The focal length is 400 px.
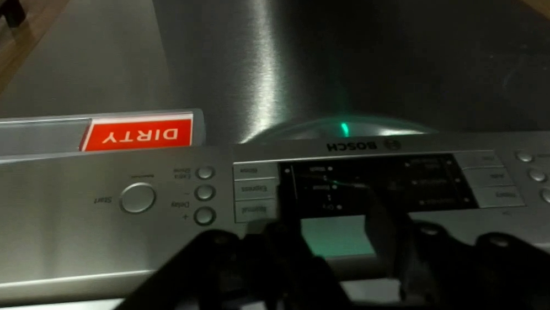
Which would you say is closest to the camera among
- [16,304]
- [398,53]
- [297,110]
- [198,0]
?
[16,304]

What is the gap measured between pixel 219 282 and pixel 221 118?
22.2cm

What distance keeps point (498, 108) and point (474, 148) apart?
0.295 feet

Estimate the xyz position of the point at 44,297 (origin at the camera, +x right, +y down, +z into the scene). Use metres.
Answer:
(-0.125, 0.077, 0.212)

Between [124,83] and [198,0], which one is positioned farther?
[198,0]

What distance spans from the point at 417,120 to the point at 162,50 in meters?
0.249

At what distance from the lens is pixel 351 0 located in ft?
1.726

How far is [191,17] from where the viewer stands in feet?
1.523

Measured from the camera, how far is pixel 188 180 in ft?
0.827

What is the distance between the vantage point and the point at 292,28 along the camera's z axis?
45.4cm

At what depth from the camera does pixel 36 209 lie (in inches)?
9.28

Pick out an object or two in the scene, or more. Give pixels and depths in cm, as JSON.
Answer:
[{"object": "round Start button", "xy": [137, 197], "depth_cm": 24.2}, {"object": "red DIRTY sign", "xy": [139, 134], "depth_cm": 29.1}, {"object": "dishwasher", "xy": [40, 234], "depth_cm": 22.5}, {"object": "black display", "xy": [343, 175], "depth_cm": 26.0}]

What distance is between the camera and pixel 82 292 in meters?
0.213

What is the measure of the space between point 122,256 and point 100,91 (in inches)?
6.89

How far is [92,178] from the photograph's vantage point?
252mm

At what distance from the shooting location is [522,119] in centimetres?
33.8

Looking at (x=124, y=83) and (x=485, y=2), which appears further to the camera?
(x=485, y=2)

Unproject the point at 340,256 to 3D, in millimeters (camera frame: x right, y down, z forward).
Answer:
(36, 56, 224)
